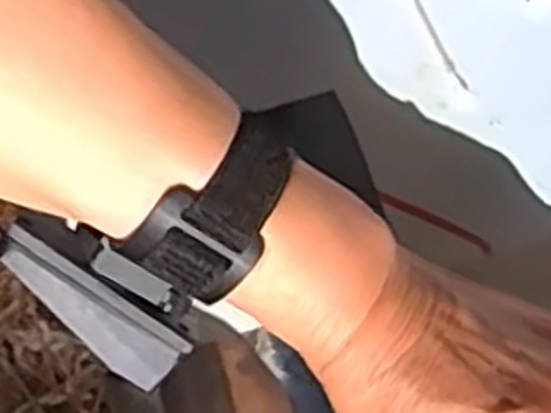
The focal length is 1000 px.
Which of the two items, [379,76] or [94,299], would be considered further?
[379,76]

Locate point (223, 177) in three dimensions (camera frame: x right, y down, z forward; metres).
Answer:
(-0.015, -0.008, 0.294)

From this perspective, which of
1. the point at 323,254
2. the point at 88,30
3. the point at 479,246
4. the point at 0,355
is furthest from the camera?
the point at 0,355

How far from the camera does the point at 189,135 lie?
292 millimetres

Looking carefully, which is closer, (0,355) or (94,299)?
(94,299)

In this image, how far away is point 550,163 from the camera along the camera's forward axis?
0.411 meters

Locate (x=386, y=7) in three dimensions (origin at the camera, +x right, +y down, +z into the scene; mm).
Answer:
(49, -87, 441)

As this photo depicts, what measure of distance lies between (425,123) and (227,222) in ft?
0.517

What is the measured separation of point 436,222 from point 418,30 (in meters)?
0.090

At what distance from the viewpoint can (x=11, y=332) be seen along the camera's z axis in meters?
0.761

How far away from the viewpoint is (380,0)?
443 millimetres

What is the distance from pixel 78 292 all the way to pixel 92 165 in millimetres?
61

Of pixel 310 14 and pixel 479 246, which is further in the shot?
pixel 310 14

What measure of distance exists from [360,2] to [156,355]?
19.2cm

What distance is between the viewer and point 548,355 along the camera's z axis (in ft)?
1.058

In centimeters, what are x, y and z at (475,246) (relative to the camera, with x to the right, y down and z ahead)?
(8.1, 1.6, 40.0)

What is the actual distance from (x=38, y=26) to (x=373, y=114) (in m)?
0.188

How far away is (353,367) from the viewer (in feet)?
1.042

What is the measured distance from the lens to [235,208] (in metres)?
0.291

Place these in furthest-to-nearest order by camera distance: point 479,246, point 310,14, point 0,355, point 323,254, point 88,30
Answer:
point 0,355
point 310,14
point 479,246
point 323,254
point 88,30

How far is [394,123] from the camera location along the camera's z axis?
0.422 metres

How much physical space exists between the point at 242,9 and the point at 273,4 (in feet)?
0.045

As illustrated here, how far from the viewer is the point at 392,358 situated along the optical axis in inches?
12.34
